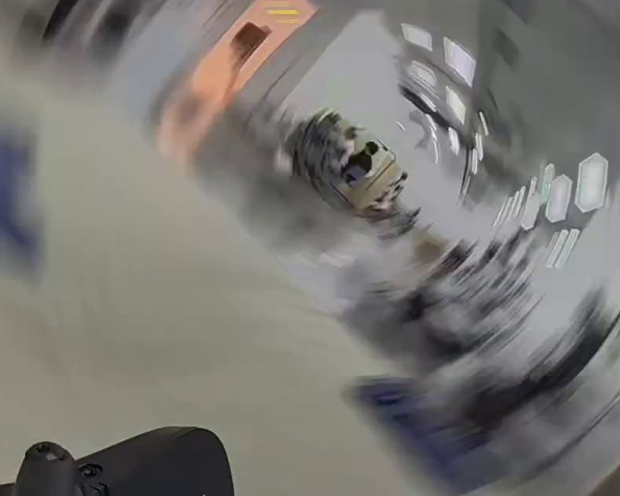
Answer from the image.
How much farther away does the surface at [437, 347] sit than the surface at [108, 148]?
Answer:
~3.438 m
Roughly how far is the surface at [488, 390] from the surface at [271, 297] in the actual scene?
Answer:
~2.262 m
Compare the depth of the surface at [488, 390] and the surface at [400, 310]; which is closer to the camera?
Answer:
the surface at [488, 390]
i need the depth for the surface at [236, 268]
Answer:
~0.973 m
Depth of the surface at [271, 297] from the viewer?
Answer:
~1.013 m
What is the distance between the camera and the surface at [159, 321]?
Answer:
~0.596 m
